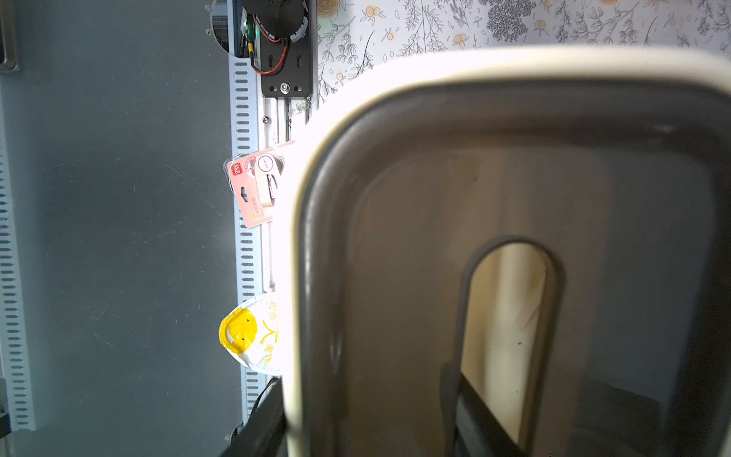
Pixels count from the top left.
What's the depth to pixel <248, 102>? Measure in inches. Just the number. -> 14.8
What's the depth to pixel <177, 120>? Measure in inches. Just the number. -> 14.9
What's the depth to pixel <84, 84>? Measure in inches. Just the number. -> 14.7
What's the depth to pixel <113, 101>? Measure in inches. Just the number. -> 14.8
